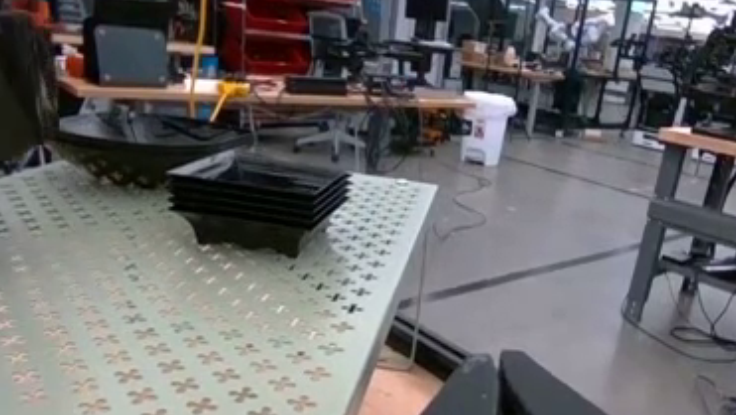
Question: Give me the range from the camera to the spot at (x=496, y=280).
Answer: 292.8 centimetres

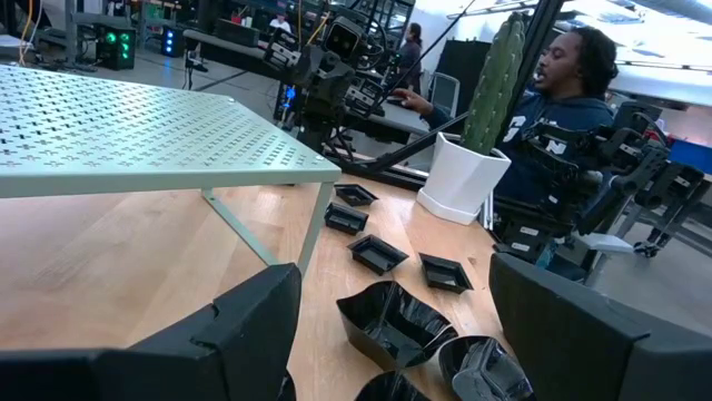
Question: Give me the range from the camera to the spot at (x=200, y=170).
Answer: 23.6 centimetres

